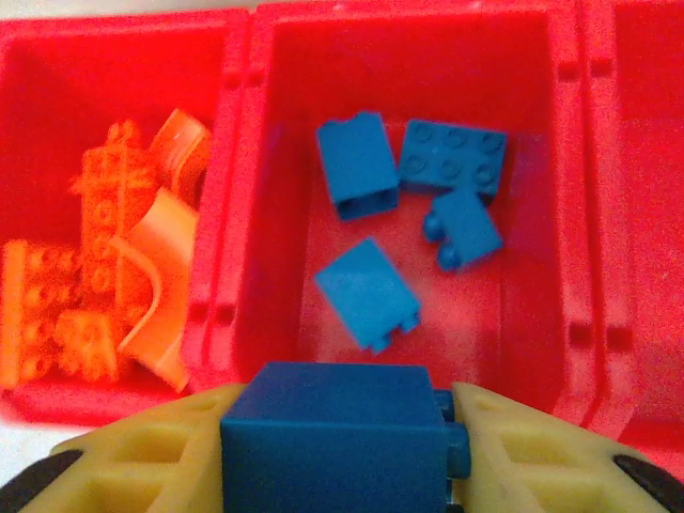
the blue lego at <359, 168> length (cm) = 4.6
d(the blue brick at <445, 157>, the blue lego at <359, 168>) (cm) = 4.2
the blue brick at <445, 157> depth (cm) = 19.8
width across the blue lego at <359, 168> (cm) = 3.1
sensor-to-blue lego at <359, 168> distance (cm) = 19.0
